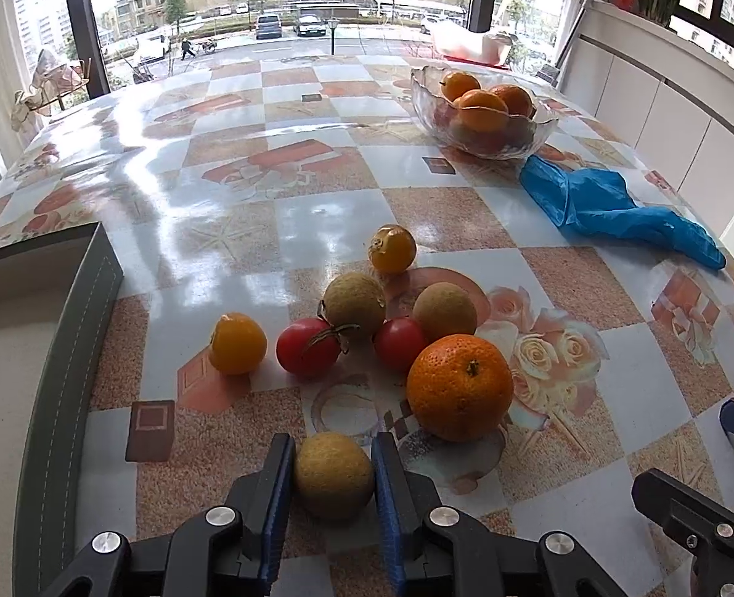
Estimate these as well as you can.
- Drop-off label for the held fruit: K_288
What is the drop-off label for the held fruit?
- The drop-off label for the held fruit is K_288.
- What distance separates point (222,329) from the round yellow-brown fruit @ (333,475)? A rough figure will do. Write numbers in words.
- Three inches
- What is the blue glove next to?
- The blue glove is next to the clear bowl of fruit.
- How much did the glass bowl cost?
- I can't tell the bowl's price from a photo.
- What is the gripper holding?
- A round yellow-brown fruit.
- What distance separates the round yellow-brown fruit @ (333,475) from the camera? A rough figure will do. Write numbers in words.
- Four inches
